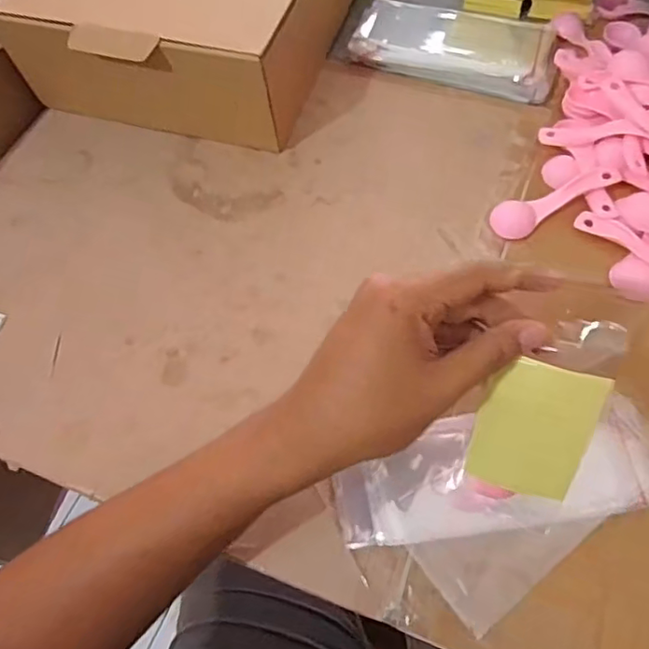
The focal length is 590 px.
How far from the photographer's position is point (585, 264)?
46.4 cm

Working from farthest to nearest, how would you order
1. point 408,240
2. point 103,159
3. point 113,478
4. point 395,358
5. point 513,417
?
point 103,159, point 408,240, point 113,478, point 513,417, point 395,358

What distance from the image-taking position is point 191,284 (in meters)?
0.484

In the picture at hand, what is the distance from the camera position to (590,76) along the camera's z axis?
52.3cm

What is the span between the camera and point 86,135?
565mm

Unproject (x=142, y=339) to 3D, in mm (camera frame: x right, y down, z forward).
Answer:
(-142, 12, 466)

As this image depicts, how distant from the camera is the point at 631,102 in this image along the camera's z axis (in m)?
0.480

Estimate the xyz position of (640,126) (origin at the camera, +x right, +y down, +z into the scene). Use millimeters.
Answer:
(261, -164, 475)

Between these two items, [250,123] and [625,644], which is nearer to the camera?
[625,644]

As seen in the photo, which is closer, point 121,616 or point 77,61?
point 121,616

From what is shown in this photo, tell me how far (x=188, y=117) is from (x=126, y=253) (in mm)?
225

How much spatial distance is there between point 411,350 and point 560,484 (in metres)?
0.134

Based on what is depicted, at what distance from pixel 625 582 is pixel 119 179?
0.511 metres

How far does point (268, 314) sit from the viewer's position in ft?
1.529

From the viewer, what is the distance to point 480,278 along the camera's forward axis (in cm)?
27.9

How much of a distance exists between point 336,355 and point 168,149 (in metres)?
0.363

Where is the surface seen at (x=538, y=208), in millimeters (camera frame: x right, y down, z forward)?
(179, -97, 483)

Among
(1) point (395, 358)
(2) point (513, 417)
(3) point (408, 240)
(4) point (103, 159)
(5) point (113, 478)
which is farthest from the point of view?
(4) point (103, 159)

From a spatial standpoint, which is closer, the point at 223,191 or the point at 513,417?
the point at 513,417

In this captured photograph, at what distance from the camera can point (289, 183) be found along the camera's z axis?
528 millimetres

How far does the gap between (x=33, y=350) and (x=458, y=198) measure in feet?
1.208

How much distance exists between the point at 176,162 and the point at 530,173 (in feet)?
1.062

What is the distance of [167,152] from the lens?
0.560 meters
